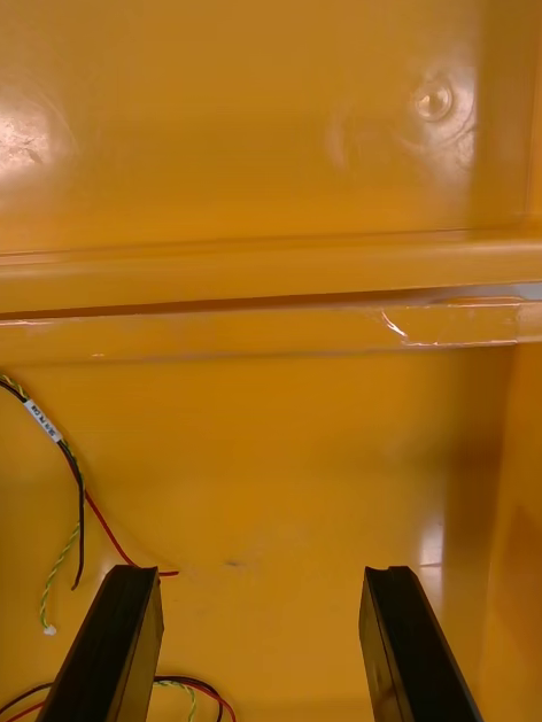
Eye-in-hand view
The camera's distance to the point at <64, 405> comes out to 21.8 centimeters.
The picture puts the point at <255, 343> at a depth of 15.2 centimeters.
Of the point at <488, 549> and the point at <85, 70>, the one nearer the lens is the point at <85, 70>.
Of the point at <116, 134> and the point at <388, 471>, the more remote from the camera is the point at <388, 471>.
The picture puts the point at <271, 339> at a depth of 15.2 centimeters.
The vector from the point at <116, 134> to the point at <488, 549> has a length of 28.2 centimeters.
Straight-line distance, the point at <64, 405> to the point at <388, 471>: 16.7 centimeters.
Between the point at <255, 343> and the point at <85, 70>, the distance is 13.9 centimeters.
